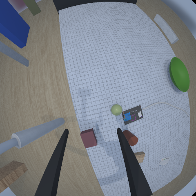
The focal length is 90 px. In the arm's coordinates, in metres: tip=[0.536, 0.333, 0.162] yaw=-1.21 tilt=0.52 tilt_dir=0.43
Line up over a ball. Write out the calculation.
Ball: at (116, 109)
Spot straight below the gripper: (94, 115)
Error right in the picture ≈ 0.072 m
Error up in the picture ≈ 0.021 m
Picture right, in the arm's axes = (cos(yaw), sin(yaw)) = (cos(-1.21), sin(-1.21)) = (0.353, -0.936)
Picture up, in the arm's axes = (-sin(yaw), cos(yaw)) = (0.936, 0.353)
Move = error right * picture right + error up * picture up = 0.072 * (0.353, -0.936) + 0.021 * (0.936, 0.353) = (0.045, -0.060) m
Goal = tip + move = (0.536, 0.333) + (0.045, -0.060) = (0.581, 0.273) m
Length of the move = sqrt(0.045^2 + (-0.060)^2) = 0.075 m
Lined up before moving (within 0.02 m)? 0.075 >= 0.02, so no
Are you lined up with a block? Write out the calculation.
Block: at (88, 138)
Spot straight below the gripper: (94, 115)
Error right in the picture ≈ -0.020 m
Error up in the picture ≈ -0.076 m
Picture right, in the arm's axes = (cos(yaw), sin(yaw)) = (cos(-1.21), sin(-1.21)) = (0.353, -0.936)
Picture up, in the arm's axes = (-sin(yaw), cos(yaw)) = (0.936, 0.353)
Move = error right * picture right + error up * picture up = -0.020 * (0.353, -0.936) + (-0.076) * (0.936, 0.353) = (-0.078, -0.008) m
Goal = tip + move = (0.536, 0.333) + (-0.078, -0.008) = (0.458, 0.325) m
Length of the move = sqrt((-0.078)^2 + (-0.008)^2) = 0.078 m
Lined up (within 0.02 m)? 0.078 >= 0.02, so no
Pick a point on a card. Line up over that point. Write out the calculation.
Card: at (132, 115)
Spot straight below the gripper: (94, 115)
Error right in the picture ≈ 0.146 m
Error up in the picture ≈ -0.004 m
Picture right, in the arm's axes = (cos(yaw), sin(yaw)) = (cos(-1.21), sin(-1.21)) = (0.353, -0.936)
Picture up, in the arm's axes = (-sin(yaw), cos(yaw)) = (0.936, 0.353)
Move = error right * picture right + error up * picture up = 0.146 * (0.353, -0.936) + (-0.004) * (0.936, 0.353) = (0.048, -0.138) m
Goal = tip + move = (0.536, 0.333) + (0.048, -0.138) = (0.584, 0.195) m
Length of the move = sqrt(0.048^2 + (-0.138)^2) = 0.146 m
Lined up before moving (within 0.02 m)? 0.146 >= 0.02, so no
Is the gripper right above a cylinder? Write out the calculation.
Cylinder: at (130, 137)
Spot straight below the gripper: (94, 115)
Error right in the picture ≈ 0.111 m
Error up in the picture ≈ -0.064 m
Picture right, in the arm's axes = (cos(yaw), sin(yaw)) = (cos(-1.21), sin(-1.21)) = (0.353, -0.936)
Picture up, in the arm's axes = (-sin(yaw), cos(yaw)) = (0.936, 0.353)
Move = error right * picture right + error up * picture up = 0.111 * (0.353, -0.936) + (-0.064) * (0.936, 0.353) = (-0.021, -0.126) m
Goal = tip + move = (0.536, 0.333) + (-0.021, -0.126) = (0.515, 0.207) m
Length of the move = sqrt((-0.021)^2 + (-0.126)^2) = 0.128 m
Lined up (within 0.02 m)? 0.128 >= 0.02, so no
